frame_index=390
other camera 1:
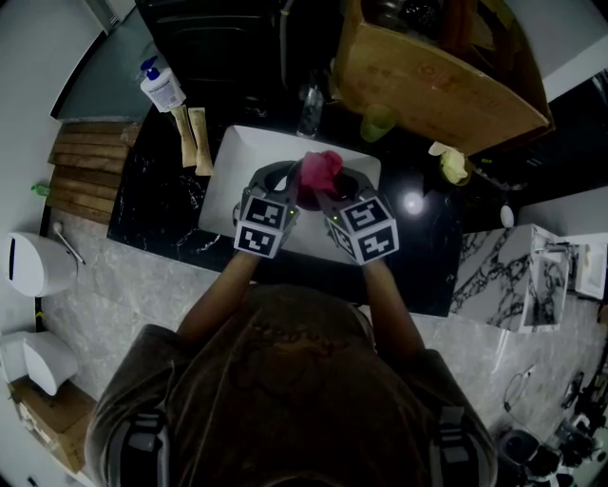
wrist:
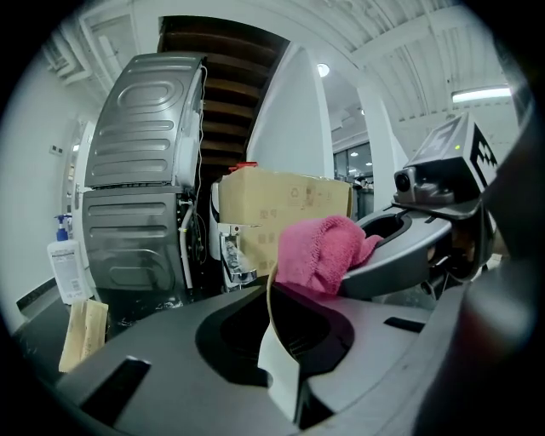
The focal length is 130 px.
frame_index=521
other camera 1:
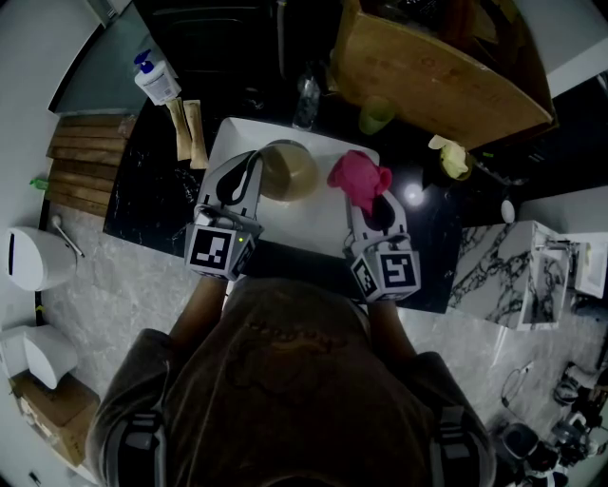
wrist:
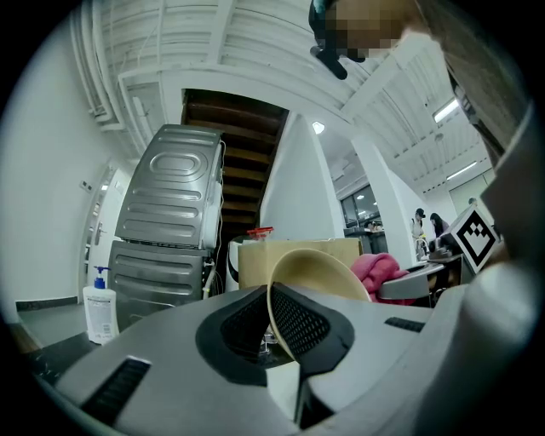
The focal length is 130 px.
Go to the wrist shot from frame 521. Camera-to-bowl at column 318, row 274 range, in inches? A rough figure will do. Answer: approx. 6 inches
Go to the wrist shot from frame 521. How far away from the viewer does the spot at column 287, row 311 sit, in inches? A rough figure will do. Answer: approx. 3 inches
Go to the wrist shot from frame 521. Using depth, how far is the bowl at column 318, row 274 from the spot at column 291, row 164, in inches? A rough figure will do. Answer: approx. 60 inches
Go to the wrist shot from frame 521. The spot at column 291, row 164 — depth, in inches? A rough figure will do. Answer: approx. 58 inches
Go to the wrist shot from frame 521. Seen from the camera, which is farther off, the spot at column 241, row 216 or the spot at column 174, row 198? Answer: the spot at column 241, row 216
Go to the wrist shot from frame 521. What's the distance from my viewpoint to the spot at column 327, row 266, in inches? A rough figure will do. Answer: approx. 6 inches
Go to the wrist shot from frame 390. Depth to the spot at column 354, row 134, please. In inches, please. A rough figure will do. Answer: approx. 129 inches
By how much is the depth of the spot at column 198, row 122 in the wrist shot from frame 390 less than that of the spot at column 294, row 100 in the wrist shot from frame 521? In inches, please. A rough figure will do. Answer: 20 inches
